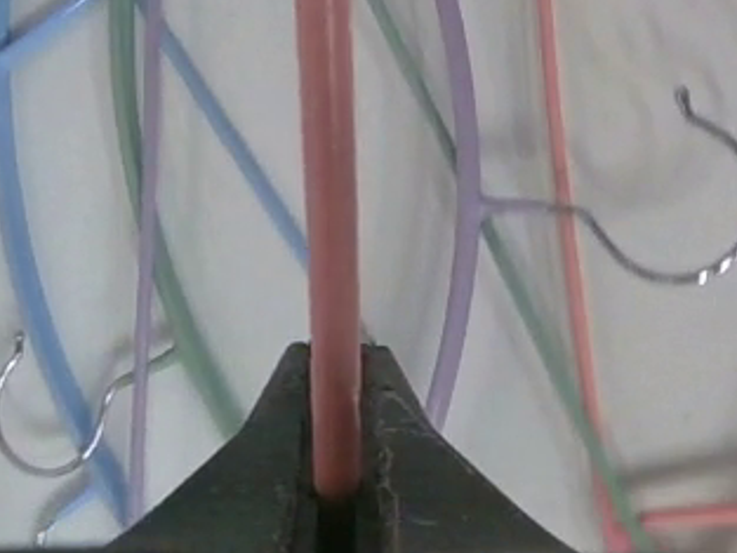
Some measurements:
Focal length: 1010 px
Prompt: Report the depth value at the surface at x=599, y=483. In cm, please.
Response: 32.1 centimeters

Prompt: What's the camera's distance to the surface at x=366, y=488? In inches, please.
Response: 3.7 inches

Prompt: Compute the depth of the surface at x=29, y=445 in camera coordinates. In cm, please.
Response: 38.1 centimeters

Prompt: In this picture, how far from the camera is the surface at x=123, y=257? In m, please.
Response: 0.370 meters

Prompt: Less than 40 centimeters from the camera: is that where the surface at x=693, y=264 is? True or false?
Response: true

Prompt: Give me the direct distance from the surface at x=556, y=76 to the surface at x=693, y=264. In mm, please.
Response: 74 millimeters

